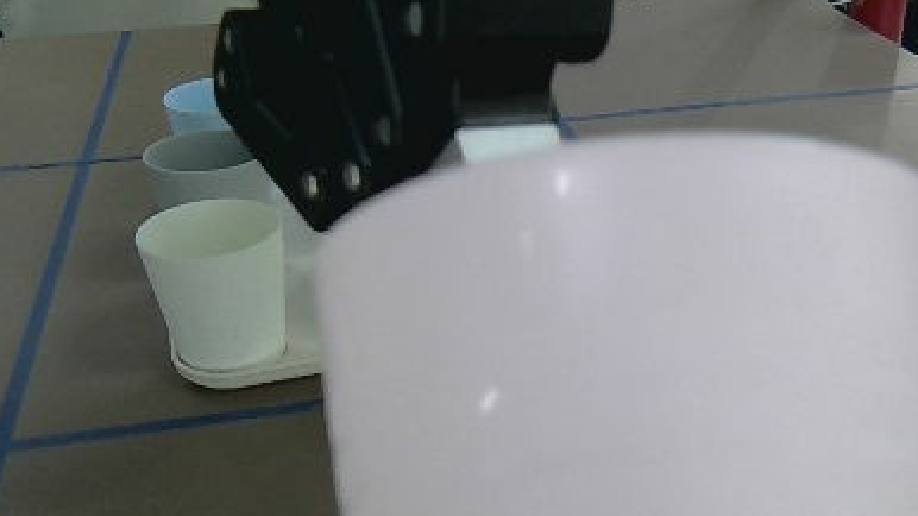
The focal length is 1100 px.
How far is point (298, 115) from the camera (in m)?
0.229
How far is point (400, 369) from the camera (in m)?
0.138
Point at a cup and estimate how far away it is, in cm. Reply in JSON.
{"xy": [212, 253], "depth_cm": 62.3}
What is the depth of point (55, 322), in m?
0.679
